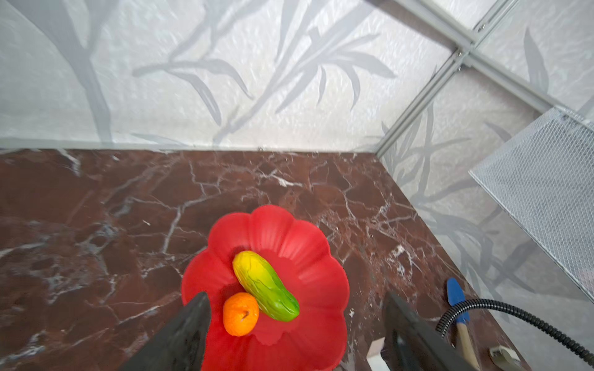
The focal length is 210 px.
**Question:** After a 20 cm push forward along its pointing axis, is the end effector still shy of the orange ball at (240, 307)? (yes/no)
**Answer:** No.

**Question:** The orange ball at (240, 307) on the left side of the tool? (yes/no)
**Answer:** Yes.

